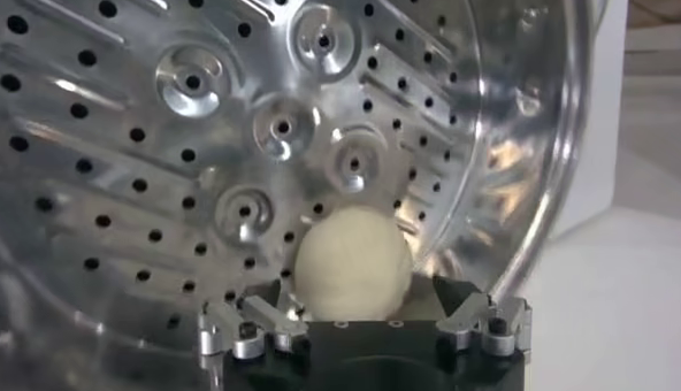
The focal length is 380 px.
Input: Can you tell how far the baozi near (351, 262) is from the camera?
Output: roughly 23.0 centimeters
Input: What depth would a depth sensor at the camera report for the spot at (360, 63)?
Output: roughly 21.8 centimeters
Input: How far are the baozi near (351, 262) and the spot at (104, 190) from each other?
Output: roughly 13.7 centimeters
Input: what is distance between the spot at (449, 131) and the spot at (530, 18)
Output: roughly 8.1 centimeters
Input: How far off is the spot at (104, 190) from whoever took this picture?
Output: roughly 18.2 centimeters
Input: I'd like to know the distance between the spot at (24, 67) and the spot at (346, 354).
Output: roughly 17.5 centimeters
